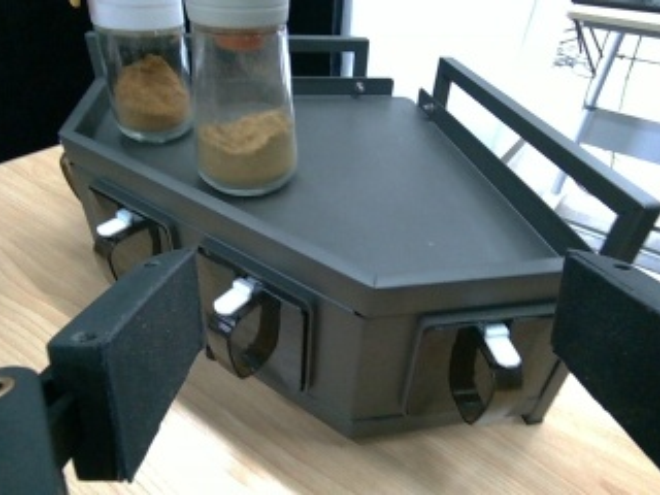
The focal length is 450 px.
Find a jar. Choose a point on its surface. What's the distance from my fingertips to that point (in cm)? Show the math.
Where the fingertips would meet: at (373, 274), depth ≈ 11.2 cm
Jar: at (242, 93), depth ≈ 22.9 cm
Ahead = object depth − fingertip depth = 22.9 − 11.2 = 11.7 cm
Right of the fingertips ≈ -5.7 cm
Down from the fingertips ≈ -8.5 cm
Straight-line distance = √(ahead² + right² + down²) = √(11.7² + (-5.7)² + (-8.5)²) = 15.5 cm
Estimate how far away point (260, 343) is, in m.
0.230
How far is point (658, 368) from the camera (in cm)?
7.2
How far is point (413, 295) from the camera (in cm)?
18.1
